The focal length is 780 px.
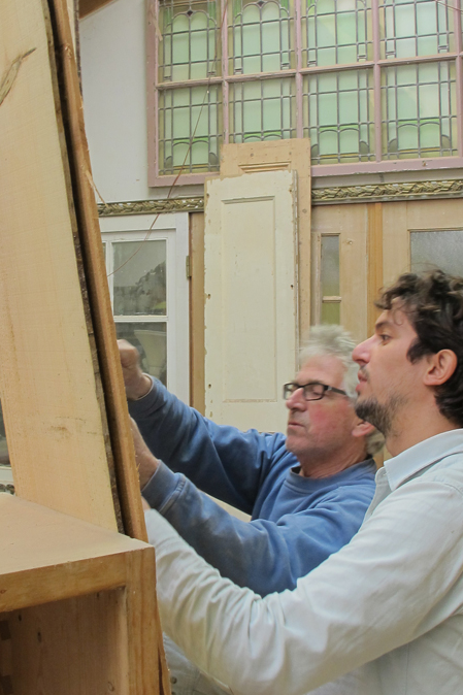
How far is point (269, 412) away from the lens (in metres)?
3.16

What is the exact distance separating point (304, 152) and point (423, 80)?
54 centimetres

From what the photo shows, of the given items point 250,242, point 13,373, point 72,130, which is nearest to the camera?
point 72,130

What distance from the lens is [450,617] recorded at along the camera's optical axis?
38.1 inches

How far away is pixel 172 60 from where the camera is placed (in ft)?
11.2

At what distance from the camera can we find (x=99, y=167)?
350cm

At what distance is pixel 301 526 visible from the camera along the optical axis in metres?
1.38

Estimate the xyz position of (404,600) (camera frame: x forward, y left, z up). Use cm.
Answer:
(93, -20, -29)

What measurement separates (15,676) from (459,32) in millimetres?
2939

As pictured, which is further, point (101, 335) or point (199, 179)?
point (199, 179)

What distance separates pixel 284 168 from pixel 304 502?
1912 mm

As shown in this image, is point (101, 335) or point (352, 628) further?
point (352, 628)

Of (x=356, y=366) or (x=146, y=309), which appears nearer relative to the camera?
(x=356, y=366)

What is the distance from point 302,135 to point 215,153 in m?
0.39

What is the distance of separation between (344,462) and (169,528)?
0.90 metres

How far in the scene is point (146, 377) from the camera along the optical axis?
5.32 ft

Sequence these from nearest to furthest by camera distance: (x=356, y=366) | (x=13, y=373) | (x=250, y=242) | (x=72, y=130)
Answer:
(x=72, y=130) < (x=13, y=373) < (x=356, y=366) < (x=250, y=242)

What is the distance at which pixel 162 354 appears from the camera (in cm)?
342

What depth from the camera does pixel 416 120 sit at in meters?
3.14

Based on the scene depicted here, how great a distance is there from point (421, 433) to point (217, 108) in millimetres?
2473

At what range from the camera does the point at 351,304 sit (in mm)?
3200

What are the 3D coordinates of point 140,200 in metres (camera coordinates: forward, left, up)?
(3.43, 0.40, 0.65)

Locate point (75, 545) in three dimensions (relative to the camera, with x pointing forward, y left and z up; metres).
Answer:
(0.61, 0.12, -0.15)
